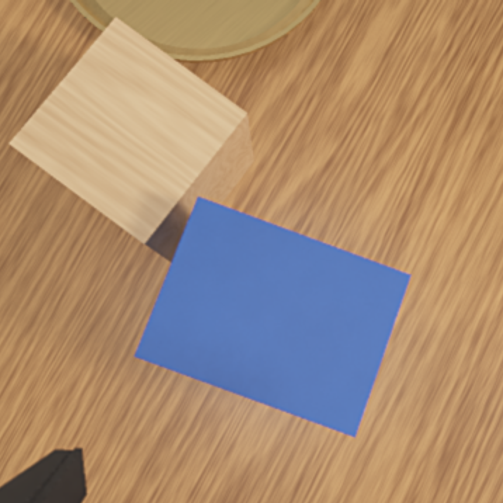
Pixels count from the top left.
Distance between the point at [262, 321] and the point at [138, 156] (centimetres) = 7.2
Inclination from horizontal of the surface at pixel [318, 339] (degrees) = 0
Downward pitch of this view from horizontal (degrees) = 81
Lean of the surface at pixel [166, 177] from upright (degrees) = 90
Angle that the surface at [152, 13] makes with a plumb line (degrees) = 90
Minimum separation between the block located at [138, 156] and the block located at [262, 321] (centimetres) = 0.8
